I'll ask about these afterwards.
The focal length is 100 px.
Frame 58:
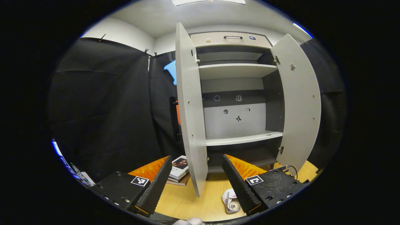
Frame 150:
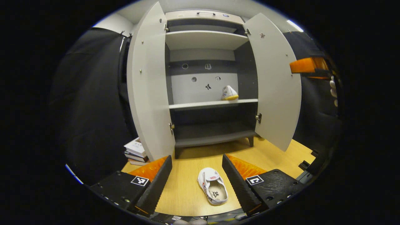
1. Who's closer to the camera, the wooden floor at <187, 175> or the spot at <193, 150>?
I'd say the wooden floor at <187, 175>.
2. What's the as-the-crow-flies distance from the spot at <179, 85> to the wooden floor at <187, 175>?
About 0.628 meters.
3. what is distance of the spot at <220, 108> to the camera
The spot at <220, 108> sits about 0.723 meters away.
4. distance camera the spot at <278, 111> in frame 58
Depth: 0.473 meters.
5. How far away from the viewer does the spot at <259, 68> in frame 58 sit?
Its depth is about 0.429 meters.
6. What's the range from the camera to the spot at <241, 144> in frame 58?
Its depth is about 0.705 meters.
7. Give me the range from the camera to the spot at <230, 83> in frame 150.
Approximately 0.706 meters.
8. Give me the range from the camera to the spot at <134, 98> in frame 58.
0.724 meters.
